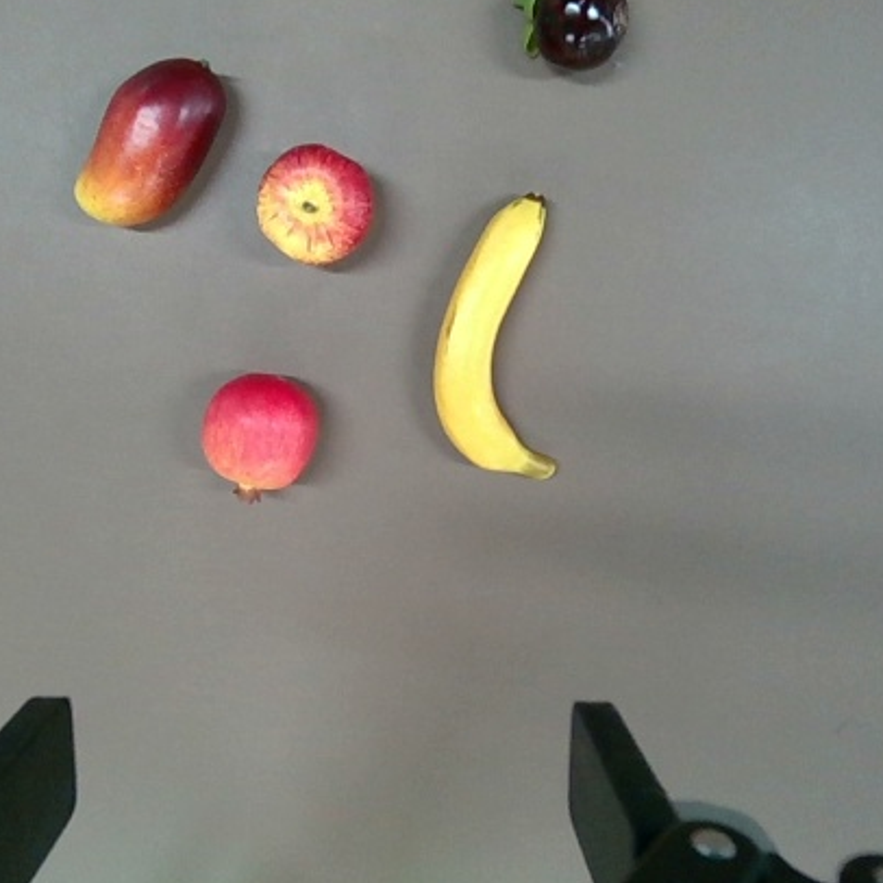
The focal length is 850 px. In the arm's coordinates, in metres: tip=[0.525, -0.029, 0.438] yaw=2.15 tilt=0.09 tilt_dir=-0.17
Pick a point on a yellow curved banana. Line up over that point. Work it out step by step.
Yellow curved banana: pixel (477, 427)
Where the gripper would land: (398, 418)
Offset right in the picture ≈ 0.053 m
Offset up in the picture ≈ -0.003 m
Picture right, in the arm's axes = (cos(yaw), sin(yaw)) = (cos(2.15), sin(2.15)) = (-0.547, 0.837)
Picture up, in the arm's axes = (-sin(yaw), cos(yaw)) = (-0.837, -0.547)
Move = offset right × picture right + offset up × picture up = 0.053 × (-0.547, 0.837) + (-0.003) × (-0.837, -0.547) = (-0.026, 0.046) m
Goal = tip + move = (0.525, -0.029) + (-0.026, 0.046) = (0.499, 0.017) m
Length of the move = √((-0.026)² + 0.046²) = 0.053 m
Lined up before moving (within 0.02 m)? 0.053 ≥ 0.02, so no
